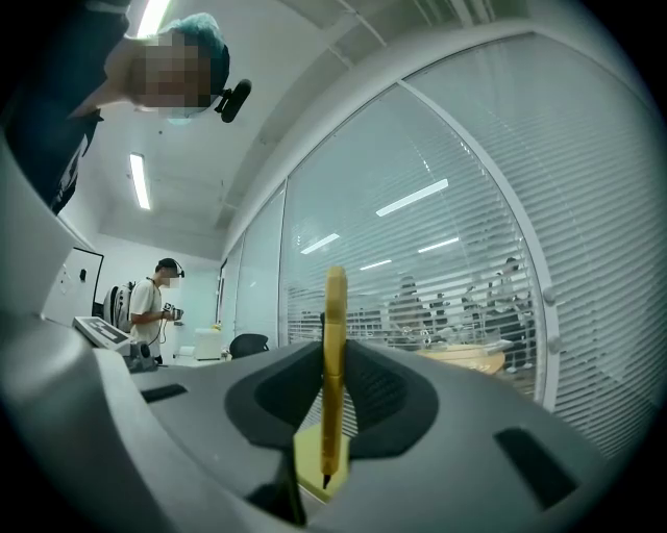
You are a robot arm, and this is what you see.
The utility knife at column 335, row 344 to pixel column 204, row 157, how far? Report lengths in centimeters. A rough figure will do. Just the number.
299
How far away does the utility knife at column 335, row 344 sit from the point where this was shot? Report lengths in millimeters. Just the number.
101
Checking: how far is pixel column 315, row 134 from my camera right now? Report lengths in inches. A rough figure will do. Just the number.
40
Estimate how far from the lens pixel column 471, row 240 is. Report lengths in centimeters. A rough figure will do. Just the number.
32
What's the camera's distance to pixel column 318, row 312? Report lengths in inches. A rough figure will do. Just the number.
26
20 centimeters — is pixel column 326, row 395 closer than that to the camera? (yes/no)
yes
